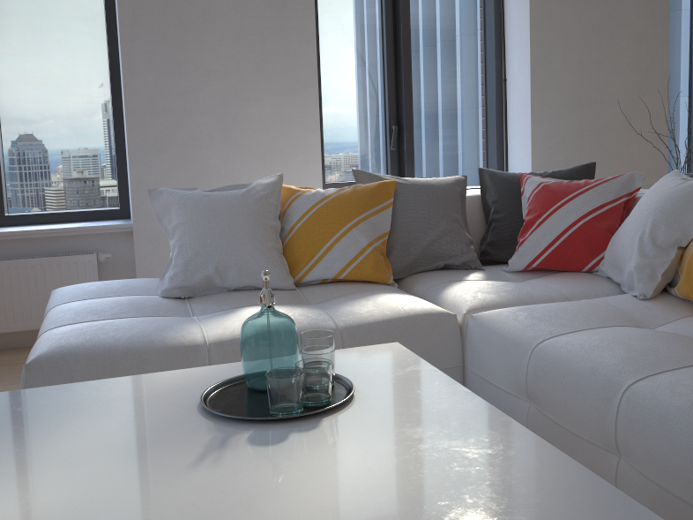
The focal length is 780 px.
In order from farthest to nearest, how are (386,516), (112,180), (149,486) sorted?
1. (112,180)
2. (149,486)
3. (386,516)

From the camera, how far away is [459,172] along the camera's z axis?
501 cm

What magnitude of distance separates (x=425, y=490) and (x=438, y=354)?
53.2 inches

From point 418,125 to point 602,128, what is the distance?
3.75ft

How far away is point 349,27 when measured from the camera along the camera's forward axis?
15.3ft

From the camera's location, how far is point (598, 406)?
1.87m

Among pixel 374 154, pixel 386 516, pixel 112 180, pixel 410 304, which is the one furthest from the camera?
pixel 374 154

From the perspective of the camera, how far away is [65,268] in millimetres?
3999

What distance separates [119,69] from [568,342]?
3040 millimetres

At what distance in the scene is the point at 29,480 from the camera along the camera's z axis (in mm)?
1348

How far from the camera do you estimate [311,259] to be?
9.99 ft

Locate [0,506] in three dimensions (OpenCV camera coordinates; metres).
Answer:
(-0.54, 0.38, 1.26)

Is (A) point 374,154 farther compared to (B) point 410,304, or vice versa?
(A) point 374,154

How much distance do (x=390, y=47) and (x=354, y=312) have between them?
2586 millimetres

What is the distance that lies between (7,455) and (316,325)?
117 centimetres

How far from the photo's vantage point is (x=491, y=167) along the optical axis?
501 cm

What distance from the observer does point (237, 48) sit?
405cm

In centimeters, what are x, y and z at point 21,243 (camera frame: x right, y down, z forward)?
(-163, -9, 402)

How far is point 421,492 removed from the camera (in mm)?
1223

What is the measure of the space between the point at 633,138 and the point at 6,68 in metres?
3.66

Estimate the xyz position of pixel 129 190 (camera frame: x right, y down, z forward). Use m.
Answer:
(-1.17, -0.38, 4.25)

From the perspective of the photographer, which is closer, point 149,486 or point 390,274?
point 149,486

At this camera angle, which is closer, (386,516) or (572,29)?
(386,516)
